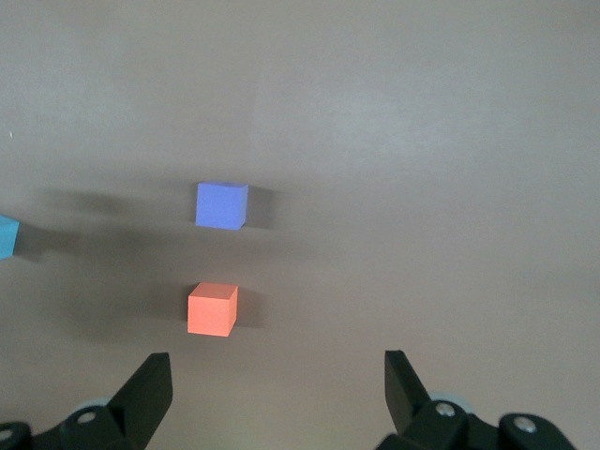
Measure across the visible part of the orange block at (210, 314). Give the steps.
True span: about 8.0 cm
Opposite edges: (209, 334), (214, 283)
Span in pixels = sqrt((214 - 209)^2 + (334 - 283)^2) = 51 px
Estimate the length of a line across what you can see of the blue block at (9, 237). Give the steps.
True span: about 6.6 cm
Opposite edges: (9, 217), (9, 256)
Span in pixels = 256 - 217 = 39 px
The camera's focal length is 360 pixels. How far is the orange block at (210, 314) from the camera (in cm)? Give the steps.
Depth = focal length * true span / span in pixels = 360 * 8.0 / 51 = 56.5 cm
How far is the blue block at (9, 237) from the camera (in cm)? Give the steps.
Depth = focal length * true span / span in pixels = 360 * 6.6 / 39 = 60.9 cm
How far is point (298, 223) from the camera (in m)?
0.568
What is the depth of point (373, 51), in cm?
50.9
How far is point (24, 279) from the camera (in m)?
0.610
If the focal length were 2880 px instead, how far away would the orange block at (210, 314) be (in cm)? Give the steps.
Depth = focal length * true span / span in pixels = 2880 * 8.0 / 51 = 451.8 cm
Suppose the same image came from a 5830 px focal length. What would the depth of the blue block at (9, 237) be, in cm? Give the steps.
Depth = focal length * true span / span in pixels = 5830 * 6.6 / 39 = 986.6 cm
